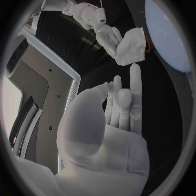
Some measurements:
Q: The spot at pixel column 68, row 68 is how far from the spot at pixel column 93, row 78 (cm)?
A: distance from the spot at pixel column 93, row 78 to the spot at pixel column 68, row 68 is roughly 78.2 centimetres
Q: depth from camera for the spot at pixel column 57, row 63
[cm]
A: Seen from the camera, the spot at pixel column 57, row 63 lies at a depth of 105.0 centimetres.
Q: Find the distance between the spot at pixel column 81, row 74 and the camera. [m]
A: The spot at pixel column 81, row 74 has a depth from the camera of 1.532 metres.
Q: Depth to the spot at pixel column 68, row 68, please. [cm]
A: In this image, the depth of the spot at pixel column 68, row 68 is roughly 127.7 centimetres.
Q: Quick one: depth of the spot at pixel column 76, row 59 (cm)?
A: The depth of the spot at pixel column 76, row 59 is 116.2 centimetres.
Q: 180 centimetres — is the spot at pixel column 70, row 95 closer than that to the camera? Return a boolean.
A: true
